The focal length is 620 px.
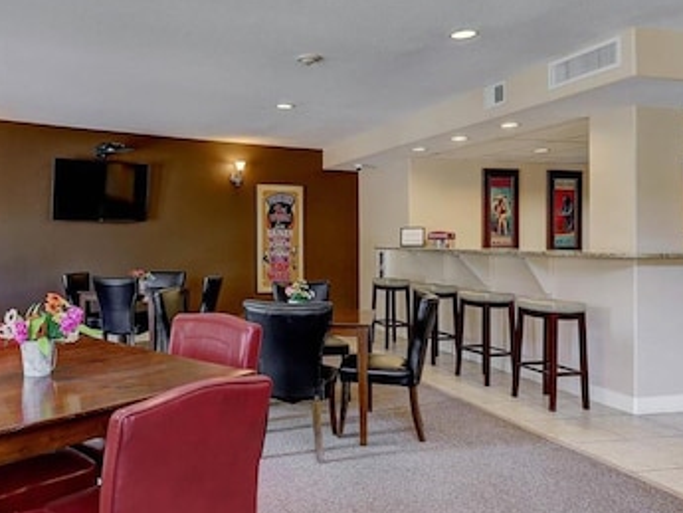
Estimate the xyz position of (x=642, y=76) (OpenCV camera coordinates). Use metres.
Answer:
(1.72, -1.06, 4.03)

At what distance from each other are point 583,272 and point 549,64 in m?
1.65

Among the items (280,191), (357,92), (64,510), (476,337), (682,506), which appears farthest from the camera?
(280,191)

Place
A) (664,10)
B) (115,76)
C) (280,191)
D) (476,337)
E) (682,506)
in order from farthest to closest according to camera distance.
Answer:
(280,191)
(476,337)
(115,76)
(664,10)
(682,506)

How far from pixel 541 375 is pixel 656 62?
2.63 meters

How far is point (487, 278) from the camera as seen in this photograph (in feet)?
21.1

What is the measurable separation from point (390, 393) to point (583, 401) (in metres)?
1.35

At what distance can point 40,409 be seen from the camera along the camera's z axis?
4.81ft

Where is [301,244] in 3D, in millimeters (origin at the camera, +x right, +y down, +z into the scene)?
(-556, -157, 8155)

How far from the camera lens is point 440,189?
787 centimetres

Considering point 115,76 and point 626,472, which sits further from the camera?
point 115,76

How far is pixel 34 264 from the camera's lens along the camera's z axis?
6062mm

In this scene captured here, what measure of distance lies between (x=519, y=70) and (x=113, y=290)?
3701 millimetres

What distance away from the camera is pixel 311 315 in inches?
133

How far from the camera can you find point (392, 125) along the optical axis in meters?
6.59

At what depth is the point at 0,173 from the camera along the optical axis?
5.81 metres

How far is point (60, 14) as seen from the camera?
3221 millimetres

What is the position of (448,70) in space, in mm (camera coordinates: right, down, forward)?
(733, -1344, 4697)

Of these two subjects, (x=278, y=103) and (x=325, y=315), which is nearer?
(x=325, y=315)

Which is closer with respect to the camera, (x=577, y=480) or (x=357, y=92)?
(x=577, y=480)

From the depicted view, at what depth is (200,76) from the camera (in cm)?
458

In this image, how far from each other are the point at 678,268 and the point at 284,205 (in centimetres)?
442

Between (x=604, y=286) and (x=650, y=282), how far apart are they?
31cm
